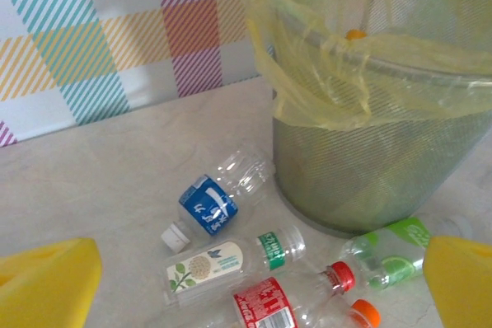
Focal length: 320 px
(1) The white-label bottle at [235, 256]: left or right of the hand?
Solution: left
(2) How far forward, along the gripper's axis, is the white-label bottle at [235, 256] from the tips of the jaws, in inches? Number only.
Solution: 7.0
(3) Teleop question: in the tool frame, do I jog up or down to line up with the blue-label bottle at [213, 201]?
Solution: down
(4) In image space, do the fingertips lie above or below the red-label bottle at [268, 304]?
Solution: above
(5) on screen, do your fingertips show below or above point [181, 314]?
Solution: above
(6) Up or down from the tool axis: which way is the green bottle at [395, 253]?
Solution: down
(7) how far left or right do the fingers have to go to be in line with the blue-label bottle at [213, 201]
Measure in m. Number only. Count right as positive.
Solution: -0.054
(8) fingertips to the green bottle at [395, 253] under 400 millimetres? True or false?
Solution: true
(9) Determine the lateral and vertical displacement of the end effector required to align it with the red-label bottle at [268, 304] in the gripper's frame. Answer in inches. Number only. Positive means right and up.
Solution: (0.3, -8.2)
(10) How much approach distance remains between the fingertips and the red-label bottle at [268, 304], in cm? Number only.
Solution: 13.4
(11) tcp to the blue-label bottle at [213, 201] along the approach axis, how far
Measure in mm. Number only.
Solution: 239
